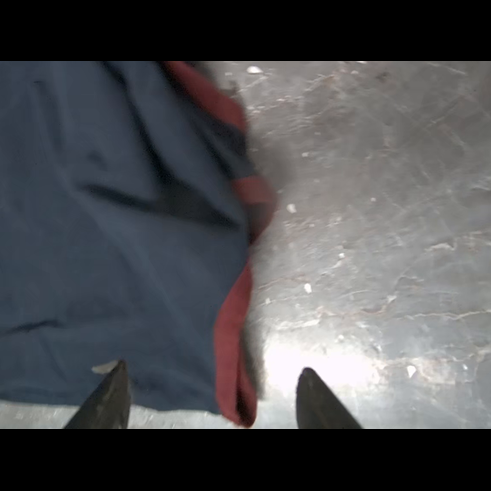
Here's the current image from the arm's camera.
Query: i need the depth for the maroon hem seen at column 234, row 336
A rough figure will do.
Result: 8 in
